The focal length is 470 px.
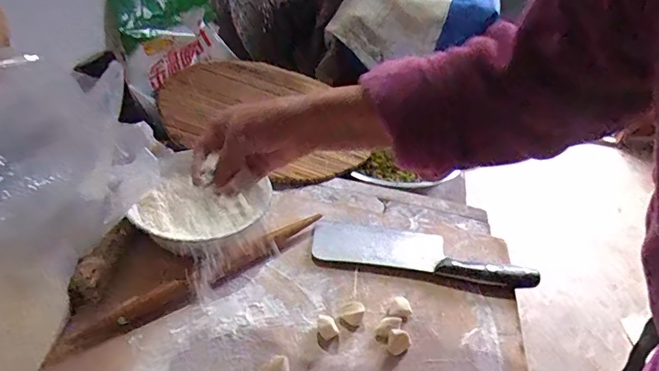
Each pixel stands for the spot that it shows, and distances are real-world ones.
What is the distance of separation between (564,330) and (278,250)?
1.199 meters

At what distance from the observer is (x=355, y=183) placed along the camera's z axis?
78.2 centimetres

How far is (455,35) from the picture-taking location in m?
1.129

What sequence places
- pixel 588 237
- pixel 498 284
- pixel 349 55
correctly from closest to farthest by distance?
pixel 498 284, pixel 349 55, pixel 588 237

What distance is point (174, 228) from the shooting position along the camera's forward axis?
58.3cm

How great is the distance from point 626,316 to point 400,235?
3.763 ft

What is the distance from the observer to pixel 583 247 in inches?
73.25

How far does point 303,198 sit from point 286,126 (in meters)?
0.291

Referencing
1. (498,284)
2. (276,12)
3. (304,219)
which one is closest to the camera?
(498,284)

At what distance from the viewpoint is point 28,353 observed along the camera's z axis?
0.416m

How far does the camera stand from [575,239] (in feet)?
6.137

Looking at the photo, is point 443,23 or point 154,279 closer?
point 154,279

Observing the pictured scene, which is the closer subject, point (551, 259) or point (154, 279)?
point (154, 279)

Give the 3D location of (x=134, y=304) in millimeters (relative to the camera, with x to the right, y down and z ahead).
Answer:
(-208, 127, 500)

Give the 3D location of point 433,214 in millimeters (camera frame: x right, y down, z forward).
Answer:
(161, 45, 728)

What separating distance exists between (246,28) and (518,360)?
3.430 feet

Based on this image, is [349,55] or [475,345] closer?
[475,345]

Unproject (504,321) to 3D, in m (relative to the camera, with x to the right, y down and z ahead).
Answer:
(0.206, 0.160, 0.549)

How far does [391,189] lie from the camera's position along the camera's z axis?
0.781m

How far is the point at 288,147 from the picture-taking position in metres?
0.443

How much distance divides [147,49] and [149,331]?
49.5 centimetres

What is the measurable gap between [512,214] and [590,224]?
30.5 cm

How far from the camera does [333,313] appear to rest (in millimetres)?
536
